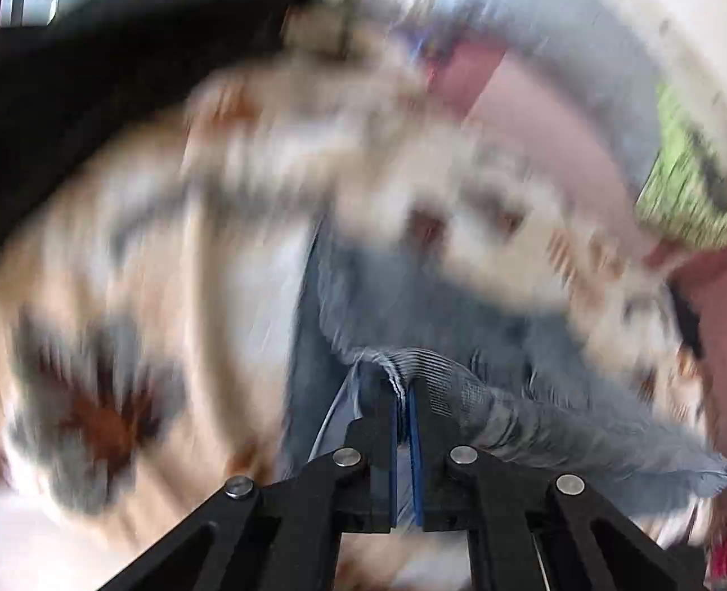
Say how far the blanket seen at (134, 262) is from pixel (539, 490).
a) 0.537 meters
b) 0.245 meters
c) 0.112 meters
b) 0.245 meters
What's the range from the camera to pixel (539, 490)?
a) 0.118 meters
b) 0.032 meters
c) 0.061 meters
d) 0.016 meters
c) 0.061 meters
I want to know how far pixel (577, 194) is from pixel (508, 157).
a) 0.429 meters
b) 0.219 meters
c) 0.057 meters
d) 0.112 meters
b) 0.219 meters
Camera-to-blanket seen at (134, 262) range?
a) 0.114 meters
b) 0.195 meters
b) 0.195 meters
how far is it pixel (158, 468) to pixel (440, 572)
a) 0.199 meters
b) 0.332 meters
a) 0.199 meters
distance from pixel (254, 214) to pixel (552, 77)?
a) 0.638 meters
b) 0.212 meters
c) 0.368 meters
a) 0.638 meters
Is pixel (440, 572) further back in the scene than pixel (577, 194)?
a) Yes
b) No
b) No
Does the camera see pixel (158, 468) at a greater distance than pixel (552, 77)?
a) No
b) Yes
a) No
